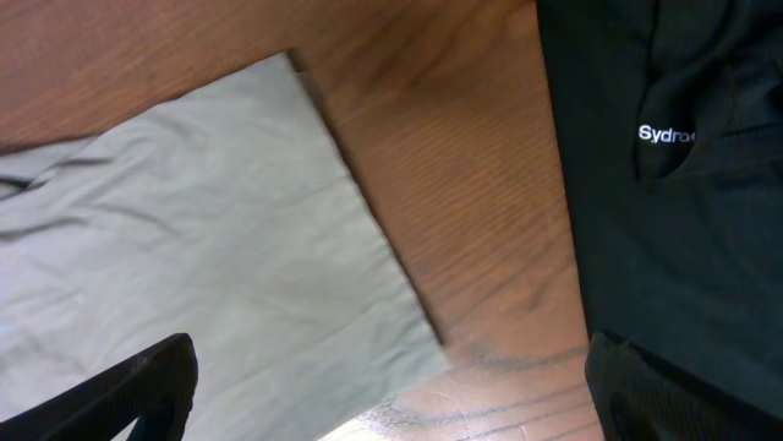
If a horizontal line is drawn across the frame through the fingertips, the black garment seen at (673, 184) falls above it.
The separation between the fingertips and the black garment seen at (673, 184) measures 26.4 cm.
